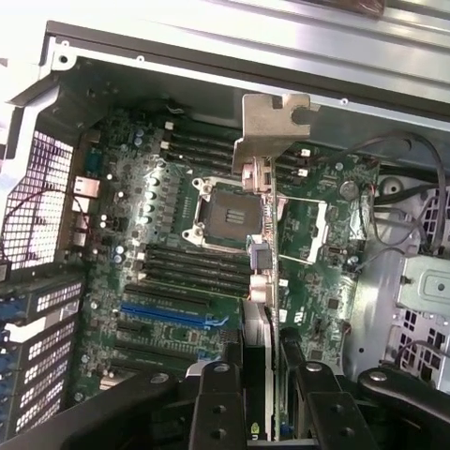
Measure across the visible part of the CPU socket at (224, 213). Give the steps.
Physical size ≈ 7.5 cm
Opposite edges: (218, 250), (231, 180)
Apparent size = sqrt((231 - 218)^2 + (250 - 180)^2) = 71 px
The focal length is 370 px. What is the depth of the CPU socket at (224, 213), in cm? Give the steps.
Distance = focal length * physical size / apparent size = 370 * 7.5 / 71 = 39.1 cm
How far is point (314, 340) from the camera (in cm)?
39.6
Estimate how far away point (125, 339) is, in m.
0.390
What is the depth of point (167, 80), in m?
0.266
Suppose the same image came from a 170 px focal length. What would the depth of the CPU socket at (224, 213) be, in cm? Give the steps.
Distance = focal length * physical size / apparent size = 170 * 7.5 / 71 = 18.0 cm
